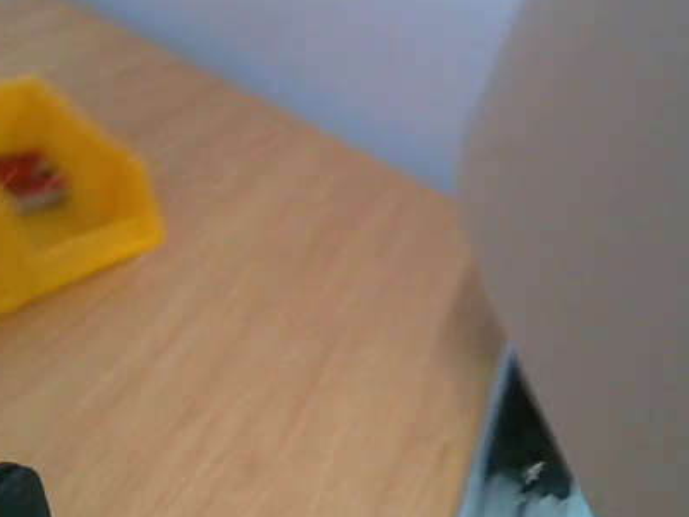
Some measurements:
Which is farther from the spot the photo was taken from, pixel (165, 256) or pixel (344, 512)? -> pixel (165, 256)
From this vantage point, how far off is pixel (129, 354)? Measure in cm. Just the number. -> 48.2
Please determine how far apart pixel (439, 136) and pixel (344, 512) are. Measure in cm. Just the number. -> 49.0
What's the as-the-crow-flies distance from pixel (165, 256) to pixel (152, 449)? Measure in cm. Just the number. -> 18.6
Could you estimate how far pixel (439, 136) is from the camera? Measure in cm. Just the number. -> 80.4
